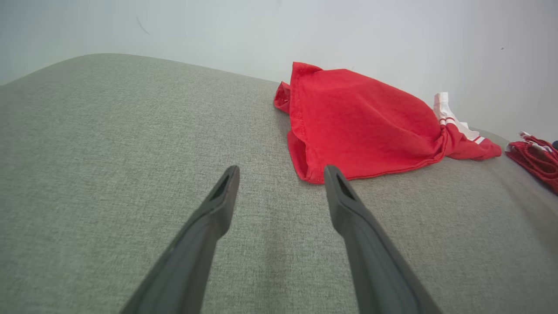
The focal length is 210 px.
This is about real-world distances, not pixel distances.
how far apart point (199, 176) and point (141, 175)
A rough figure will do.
Point (141, 175) lies at a distance from point (199, 176) of about 4 cm.

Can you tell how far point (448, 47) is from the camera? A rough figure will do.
Looking through the camera, point (448, 47) is about 56 cm away.

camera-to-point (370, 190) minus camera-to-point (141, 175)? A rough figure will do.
In this image, point (370, 190) is behind point (141, 175) by roughly 4 cm.

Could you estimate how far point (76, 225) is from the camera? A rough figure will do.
The depth at point (76, 225) is 13 cm.

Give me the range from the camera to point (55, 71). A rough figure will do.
Looking through the camera, point (55, 71) is about 28 cm away.

